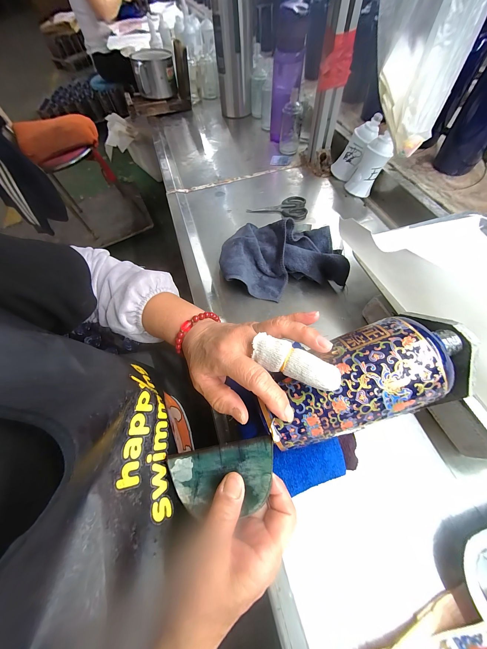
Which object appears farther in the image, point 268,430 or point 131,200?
point 131,200

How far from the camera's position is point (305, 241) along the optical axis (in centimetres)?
38.7

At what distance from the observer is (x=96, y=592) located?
0.423 ft

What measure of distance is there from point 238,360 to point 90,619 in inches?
6.62

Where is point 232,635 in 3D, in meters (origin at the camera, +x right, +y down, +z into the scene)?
(-0.034, 0.937, 0.669)

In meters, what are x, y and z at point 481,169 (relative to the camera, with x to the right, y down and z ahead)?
(0.515, -0.334, 0.480)

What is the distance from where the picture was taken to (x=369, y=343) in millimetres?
194

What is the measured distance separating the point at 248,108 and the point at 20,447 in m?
1.002

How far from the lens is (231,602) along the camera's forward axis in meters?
0.150

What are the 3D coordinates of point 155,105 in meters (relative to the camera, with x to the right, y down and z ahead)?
(-0.302, -0.755, 0.765)

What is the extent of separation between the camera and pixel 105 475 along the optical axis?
0.162m

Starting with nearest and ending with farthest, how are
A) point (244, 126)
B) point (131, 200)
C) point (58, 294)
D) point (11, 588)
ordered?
point (11, 588), point (58, 294), point (244, 126), point (131, 200)

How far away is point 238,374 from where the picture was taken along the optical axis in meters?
0.181

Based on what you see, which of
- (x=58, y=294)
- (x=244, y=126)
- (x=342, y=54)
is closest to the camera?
(x=58, y=294)

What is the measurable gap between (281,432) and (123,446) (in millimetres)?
132

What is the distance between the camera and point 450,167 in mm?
491

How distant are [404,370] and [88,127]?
1742 mm

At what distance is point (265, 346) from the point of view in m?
0.185

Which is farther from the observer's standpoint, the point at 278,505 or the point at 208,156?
the point at 208,156

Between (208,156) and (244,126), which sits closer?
(208,156)

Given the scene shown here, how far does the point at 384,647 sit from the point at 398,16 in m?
0.640

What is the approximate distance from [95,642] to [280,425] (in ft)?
0.517

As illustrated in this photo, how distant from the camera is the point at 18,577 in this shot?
101 millimetres
